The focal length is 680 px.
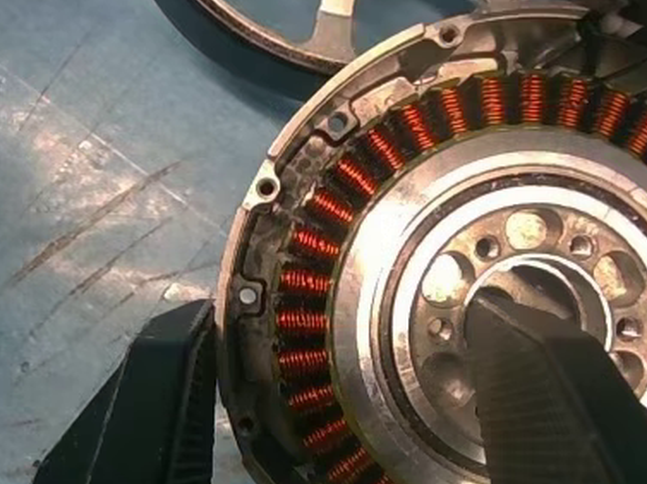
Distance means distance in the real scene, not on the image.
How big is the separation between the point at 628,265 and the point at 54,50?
0.390ft

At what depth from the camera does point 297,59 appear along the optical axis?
11.6 cm

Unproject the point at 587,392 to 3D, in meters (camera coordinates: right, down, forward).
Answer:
(0.028, 0.016, 0.074)

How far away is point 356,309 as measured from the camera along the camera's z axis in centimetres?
10.6

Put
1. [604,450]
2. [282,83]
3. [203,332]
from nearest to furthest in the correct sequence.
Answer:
[604,450]
[203,332]
[282,83]

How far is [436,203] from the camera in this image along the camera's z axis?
10.6cm

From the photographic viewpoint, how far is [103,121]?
0.138m

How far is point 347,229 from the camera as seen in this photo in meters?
0.107

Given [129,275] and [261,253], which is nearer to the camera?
[261,253]

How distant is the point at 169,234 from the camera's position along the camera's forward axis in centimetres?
13.5

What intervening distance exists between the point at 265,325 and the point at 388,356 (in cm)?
2.0

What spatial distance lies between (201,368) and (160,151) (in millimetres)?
64

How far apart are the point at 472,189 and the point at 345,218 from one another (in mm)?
20

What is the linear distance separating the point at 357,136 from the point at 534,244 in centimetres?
3.2

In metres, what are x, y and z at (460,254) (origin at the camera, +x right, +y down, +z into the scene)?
(0.021, 0.002, 0.107)

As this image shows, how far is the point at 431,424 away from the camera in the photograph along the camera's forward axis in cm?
10.6

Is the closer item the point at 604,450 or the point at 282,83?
the point at 604,450

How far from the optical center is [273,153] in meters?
0.103

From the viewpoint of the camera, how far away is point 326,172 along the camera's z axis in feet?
0.349

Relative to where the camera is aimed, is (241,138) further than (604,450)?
Yes

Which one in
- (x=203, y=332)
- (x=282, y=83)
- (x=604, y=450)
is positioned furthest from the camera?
(x=282, y=83)

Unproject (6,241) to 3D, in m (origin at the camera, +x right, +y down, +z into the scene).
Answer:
(-0.065, 0.000, 0.133)
